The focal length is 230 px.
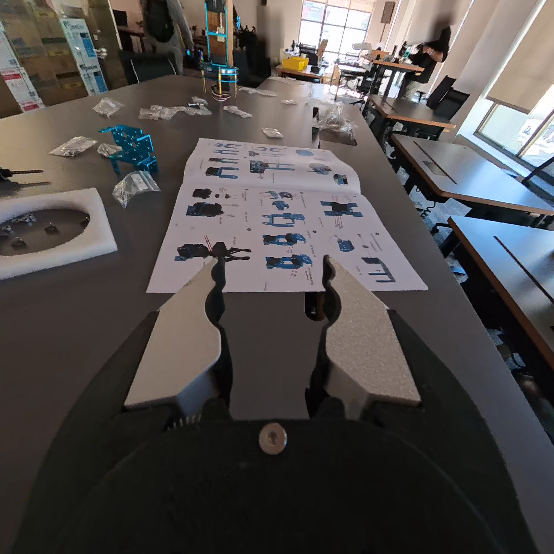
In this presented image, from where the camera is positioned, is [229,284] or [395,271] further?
[395,271]

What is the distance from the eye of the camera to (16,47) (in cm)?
211.6

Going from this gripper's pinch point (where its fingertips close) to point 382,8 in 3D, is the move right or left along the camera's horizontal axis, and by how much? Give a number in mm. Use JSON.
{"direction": "right", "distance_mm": 2225}

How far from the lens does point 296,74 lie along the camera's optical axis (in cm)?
366.1

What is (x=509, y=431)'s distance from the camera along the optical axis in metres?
0.17

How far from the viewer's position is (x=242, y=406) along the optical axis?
15.6 cm

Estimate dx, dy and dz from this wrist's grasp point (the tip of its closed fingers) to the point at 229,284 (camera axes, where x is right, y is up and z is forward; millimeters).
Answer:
(-45, -21, 73)

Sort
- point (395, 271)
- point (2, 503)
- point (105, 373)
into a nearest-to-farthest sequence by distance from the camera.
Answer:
point (105, 373) → point (2, 503) → point (395, 271)

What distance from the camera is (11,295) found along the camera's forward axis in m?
0.19

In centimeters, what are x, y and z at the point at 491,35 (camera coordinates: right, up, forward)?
(344.6, 387.3, 373.4)

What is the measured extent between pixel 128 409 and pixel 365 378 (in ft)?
0.21

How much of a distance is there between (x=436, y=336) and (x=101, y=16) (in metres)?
4.88

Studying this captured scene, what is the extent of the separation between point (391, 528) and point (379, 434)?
14 mm

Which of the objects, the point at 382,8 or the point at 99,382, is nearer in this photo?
the point at 99,382

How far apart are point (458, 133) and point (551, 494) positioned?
18.851 ft

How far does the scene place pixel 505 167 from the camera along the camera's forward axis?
3.13 meters

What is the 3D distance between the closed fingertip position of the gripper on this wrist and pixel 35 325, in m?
0.19

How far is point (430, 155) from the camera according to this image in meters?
1.93

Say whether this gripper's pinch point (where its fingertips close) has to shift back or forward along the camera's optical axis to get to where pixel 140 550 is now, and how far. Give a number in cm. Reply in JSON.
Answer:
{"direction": "back", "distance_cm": 11.6}

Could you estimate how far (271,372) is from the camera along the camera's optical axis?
0.17 metres

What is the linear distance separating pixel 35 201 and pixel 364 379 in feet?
1.22

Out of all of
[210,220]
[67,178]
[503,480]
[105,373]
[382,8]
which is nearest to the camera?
[503,480]

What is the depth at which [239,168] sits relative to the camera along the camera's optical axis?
1.244ft

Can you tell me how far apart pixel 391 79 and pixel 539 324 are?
420.4 cm

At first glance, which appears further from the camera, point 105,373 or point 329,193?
point 329,193

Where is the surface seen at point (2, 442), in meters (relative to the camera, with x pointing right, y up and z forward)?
(-0.152, -0.091, 0.128)

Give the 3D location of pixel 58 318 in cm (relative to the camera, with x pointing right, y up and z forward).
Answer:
(-17.0, -3.2, 18.1)
